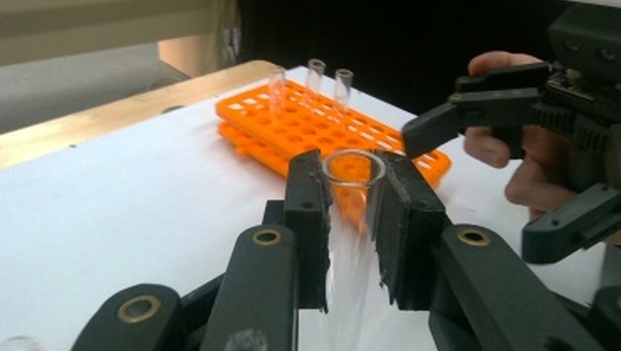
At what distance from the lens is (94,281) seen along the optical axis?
0.891 ft

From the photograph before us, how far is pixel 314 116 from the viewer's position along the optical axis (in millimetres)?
415

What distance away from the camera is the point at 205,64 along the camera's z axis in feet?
6.263

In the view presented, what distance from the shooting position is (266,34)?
1.444m

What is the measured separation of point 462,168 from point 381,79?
830 mm

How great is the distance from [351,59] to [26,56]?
1156 mm

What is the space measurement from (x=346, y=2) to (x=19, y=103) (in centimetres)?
151.3

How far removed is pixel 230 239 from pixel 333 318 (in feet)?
0.765

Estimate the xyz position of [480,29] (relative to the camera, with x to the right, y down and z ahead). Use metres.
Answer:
(0.447, -0.383, 0.951)

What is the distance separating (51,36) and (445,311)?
5.446 feet

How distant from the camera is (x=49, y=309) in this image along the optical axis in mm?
250

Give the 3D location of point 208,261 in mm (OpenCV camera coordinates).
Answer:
(-83, 70, 299)

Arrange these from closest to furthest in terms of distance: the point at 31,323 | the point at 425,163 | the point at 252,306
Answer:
the point at 252,306
the point at 31,323
the point at 425,163

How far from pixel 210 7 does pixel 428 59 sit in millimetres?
1133

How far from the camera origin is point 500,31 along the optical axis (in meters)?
0.919

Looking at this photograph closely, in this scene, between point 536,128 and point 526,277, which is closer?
point 526,277

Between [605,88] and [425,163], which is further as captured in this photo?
[425,163]

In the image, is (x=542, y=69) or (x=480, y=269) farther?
(x=542, y=69)

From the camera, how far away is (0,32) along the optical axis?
120.1cm

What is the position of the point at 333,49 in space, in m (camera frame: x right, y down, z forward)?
(0.083, -0.460, 1.332)

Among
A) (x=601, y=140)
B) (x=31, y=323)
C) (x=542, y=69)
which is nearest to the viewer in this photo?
(x=601, y=140)

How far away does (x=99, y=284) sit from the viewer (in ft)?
0.884

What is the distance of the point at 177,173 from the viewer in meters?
0.382
